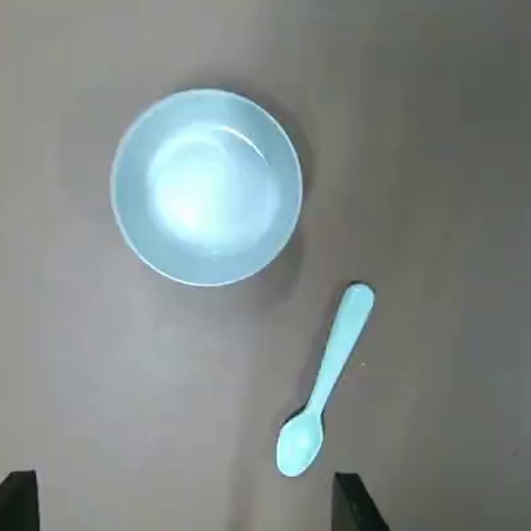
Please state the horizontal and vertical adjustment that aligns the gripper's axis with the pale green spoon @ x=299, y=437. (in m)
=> Go 0.071 m to the right and 0.072 m down.
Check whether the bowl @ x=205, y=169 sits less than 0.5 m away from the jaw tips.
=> Yes
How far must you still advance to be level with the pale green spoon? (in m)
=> Still 0.232 m.
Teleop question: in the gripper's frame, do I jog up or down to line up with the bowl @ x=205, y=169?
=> In the tool frame, pointing straight at the bowl @ x=205, y=169 requires the gripper to move up.
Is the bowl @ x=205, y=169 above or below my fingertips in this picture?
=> The bowl @ x=205, y=169 appears above the fingertips in the picture.
